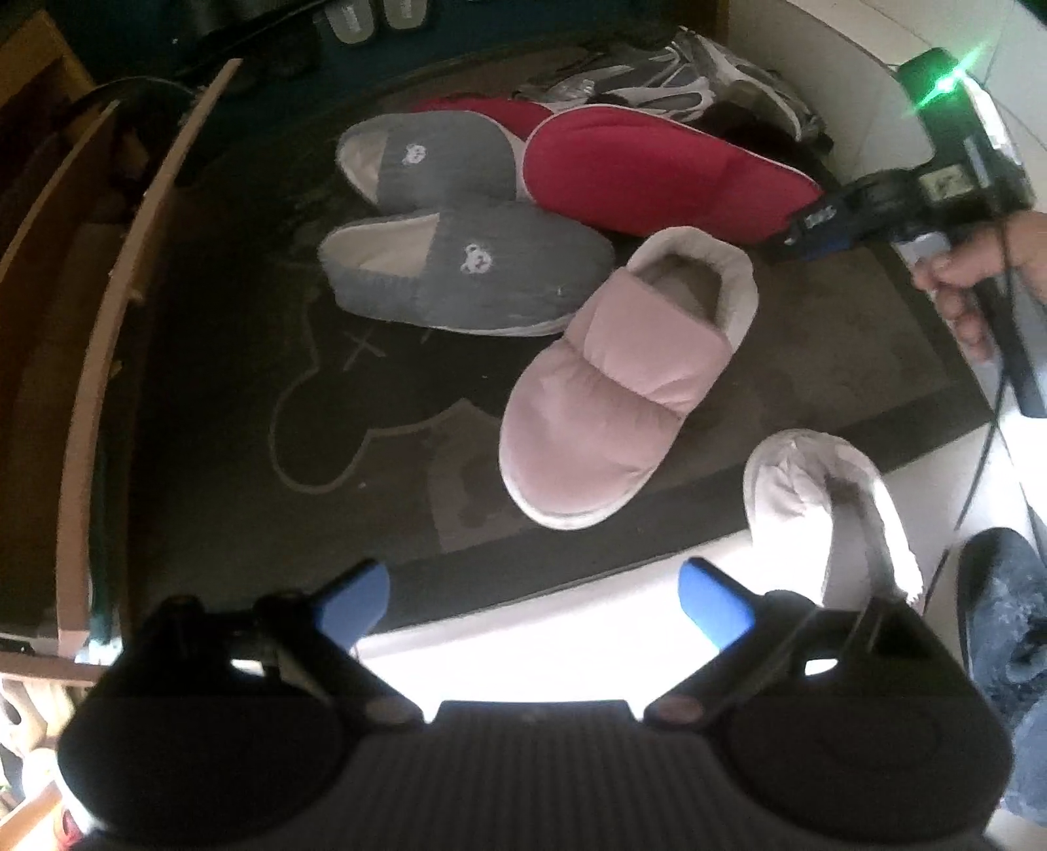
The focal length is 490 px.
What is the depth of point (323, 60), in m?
0.553
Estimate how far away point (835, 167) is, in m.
0.423
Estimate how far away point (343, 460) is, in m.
0.383
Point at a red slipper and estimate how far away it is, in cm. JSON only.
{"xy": [517, 116], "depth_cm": 37.7}
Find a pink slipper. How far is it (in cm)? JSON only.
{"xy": [597, 409], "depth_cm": 29.4}
